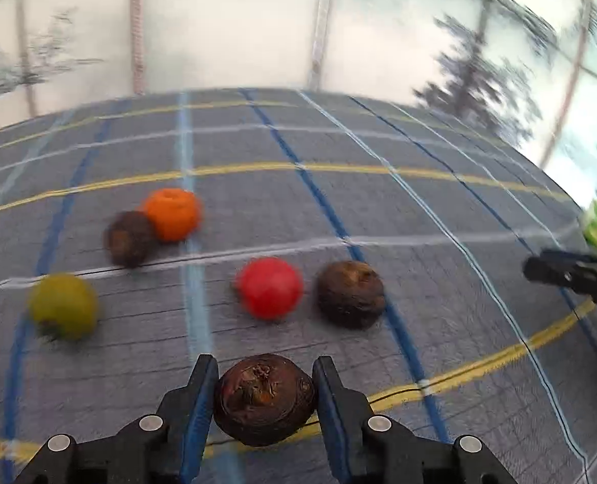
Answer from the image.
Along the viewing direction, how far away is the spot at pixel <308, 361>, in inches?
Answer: 6 inches.
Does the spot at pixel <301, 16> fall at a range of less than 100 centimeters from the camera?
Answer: Yes.
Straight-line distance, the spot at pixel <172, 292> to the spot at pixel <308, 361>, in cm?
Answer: 8 centimeters.
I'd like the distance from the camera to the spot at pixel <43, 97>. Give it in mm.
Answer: 696 millimeters.
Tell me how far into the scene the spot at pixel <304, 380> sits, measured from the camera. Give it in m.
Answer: 0.10 meters.
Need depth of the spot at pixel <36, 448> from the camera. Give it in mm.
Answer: 77 millimeters.
